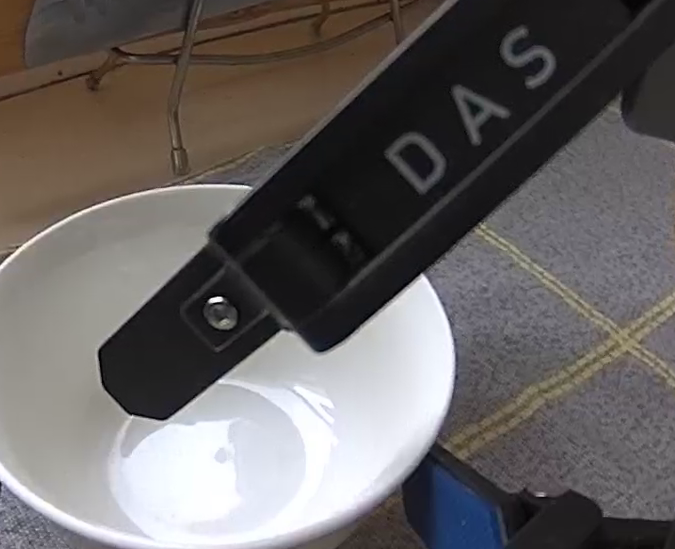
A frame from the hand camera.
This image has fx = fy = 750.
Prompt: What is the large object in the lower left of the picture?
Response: A white bowl

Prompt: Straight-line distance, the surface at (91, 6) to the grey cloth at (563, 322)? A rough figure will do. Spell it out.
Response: twenty-one centimetres

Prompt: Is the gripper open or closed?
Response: It looks open, with a clear gap between its black finger and the blue-padded part at the lower right.

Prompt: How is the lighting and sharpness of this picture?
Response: The scene is well lit and fairly clear, though somewhat soft, with bright reflections on shiny surfaces.

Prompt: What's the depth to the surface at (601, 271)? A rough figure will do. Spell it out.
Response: twenty-seven centimetres

